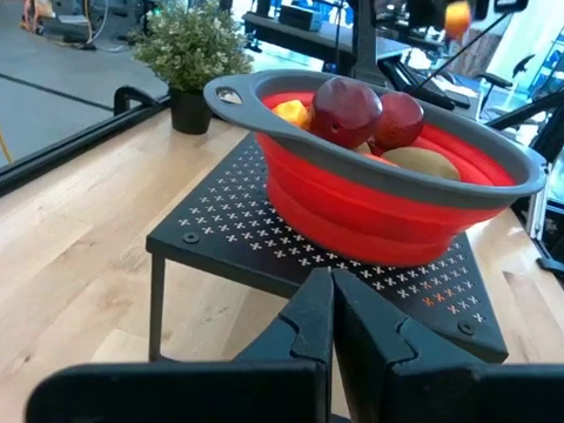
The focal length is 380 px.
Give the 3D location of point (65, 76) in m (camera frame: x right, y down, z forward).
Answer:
(-1.812, -1.125, 3.221)

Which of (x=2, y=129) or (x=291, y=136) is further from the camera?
(x=2, y=129)

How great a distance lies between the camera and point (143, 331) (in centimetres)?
32.4

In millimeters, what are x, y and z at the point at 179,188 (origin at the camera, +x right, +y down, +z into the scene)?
(-141, -31, 527)

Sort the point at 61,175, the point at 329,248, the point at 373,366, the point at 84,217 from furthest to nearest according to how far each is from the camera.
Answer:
the point at 61,175
the point at 84,217
the point at 329,248
the point at 373,366

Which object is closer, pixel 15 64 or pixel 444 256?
pixel 444 256

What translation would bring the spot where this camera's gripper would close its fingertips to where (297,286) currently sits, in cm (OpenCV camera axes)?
(-0.4, 2.2, 10.6)

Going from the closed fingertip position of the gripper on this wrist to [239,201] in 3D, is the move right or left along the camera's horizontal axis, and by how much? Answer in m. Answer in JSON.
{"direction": "left", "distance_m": 0.044}

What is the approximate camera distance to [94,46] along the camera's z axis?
4056 millimetres

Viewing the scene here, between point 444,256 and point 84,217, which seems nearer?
point 444,256

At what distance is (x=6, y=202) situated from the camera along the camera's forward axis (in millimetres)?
424

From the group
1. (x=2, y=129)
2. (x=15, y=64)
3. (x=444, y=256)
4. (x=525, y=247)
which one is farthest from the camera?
(x=15, y=64)

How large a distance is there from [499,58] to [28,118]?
4.743m

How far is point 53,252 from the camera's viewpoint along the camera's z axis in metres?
0.377

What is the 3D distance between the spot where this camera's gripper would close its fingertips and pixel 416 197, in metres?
0.090

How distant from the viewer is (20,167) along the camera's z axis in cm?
45.6

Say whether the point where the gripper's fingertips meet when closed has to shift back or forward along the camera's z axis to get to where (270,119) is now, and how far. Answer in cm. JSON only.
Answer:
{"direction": "forward", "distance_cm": 8.1}

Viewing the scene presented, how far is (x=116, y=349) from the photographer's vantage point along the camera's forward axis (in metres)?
0.305

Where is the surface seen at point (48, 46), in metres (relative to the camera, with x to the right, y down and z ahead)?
(-2.300, -1.630, 3.804)

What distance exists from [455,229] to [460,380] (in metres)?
0.185

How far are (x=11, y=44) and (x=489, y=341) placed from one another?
461.5 centimetres

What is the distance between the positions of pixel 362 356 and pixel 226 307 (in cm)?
30.8

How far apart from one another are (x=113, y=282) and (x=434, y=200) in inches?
12.00

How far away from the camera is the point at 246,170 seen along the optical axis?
318mm

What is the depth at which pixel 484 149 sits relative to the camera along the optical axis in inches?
11.29

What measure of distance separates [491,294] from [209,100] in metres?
0.444

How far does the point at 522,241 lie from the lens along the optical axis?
62.4 cm
